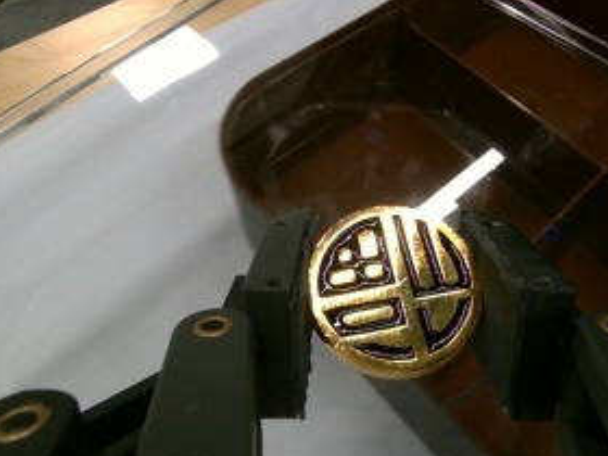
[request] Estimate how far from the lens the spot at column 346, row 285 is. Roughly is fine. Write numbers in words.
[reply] ninety millimetres
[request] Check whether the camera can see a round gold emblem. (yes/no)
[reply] yes
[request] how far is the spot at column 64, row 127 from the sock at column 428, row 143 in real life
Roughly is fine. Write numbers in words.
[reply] not in view
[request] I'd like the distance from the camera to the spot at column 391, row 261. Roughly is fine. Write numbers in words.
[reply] ninety-one millimetres
